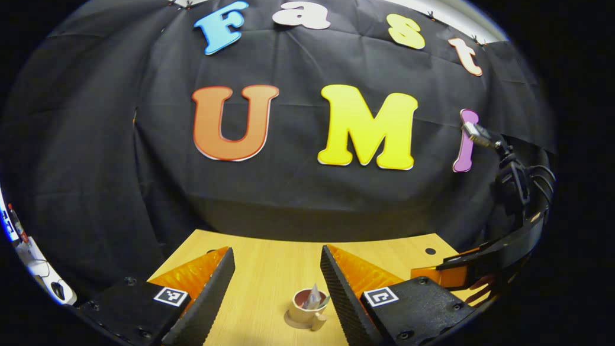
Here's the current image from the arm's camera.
| the surface at (199, 193) distance from lens | 62 cm |
| direct distance the surface at (251, 151)–the surface at (264, 44) | 45 cm |
| range to the surface at (251, 151) | 60 cm |
| dist the surface at (199, 193) to the surface at (381, 55) | 90 cm |
| viewer distance to the surface at (249, 184) | 62 cm |
